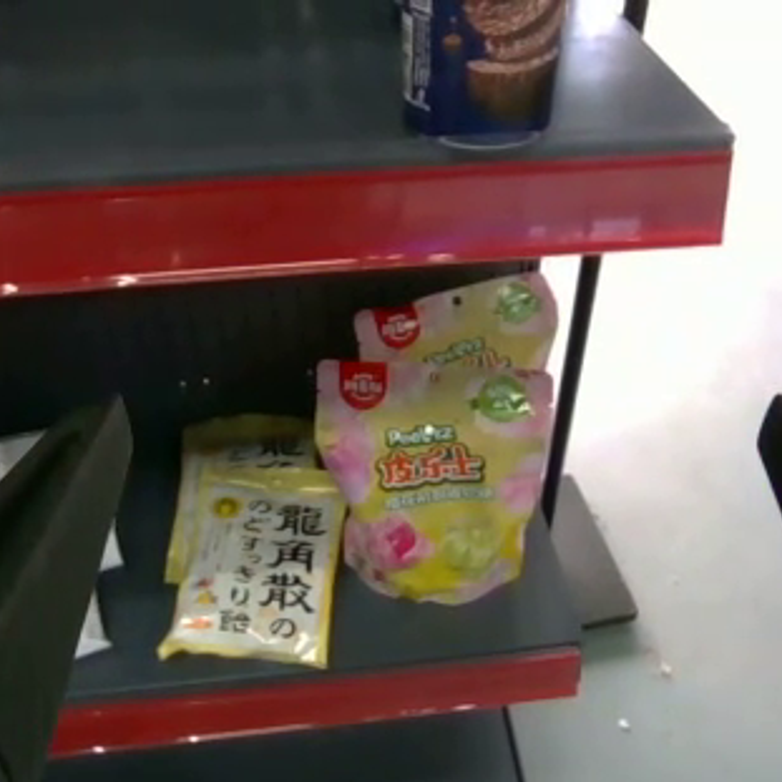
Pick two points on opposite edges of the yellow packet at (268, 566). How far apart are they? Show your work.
Physical size ≈ 11.8 cm
Edges: (195, 558), (332, 574)
Apparent size = √((332 − 195)² + (574 − 558)²) = 138 px
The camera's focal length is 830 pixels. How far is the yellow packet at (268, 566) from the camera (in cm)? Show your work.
Distance = focal length × physical size / apparent size = 830 × 11.8 / 138 = 71.0 cm
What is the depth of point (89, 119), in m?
0.38
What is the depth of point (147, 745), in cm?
66.1
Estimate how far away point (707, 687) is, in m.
1.27
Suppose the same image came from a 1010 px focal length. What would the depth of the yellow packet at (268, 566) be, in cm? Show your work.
Distance = focal length × physical size / apparent size = 1010 × 11.8 / 138 = 86.4 cm
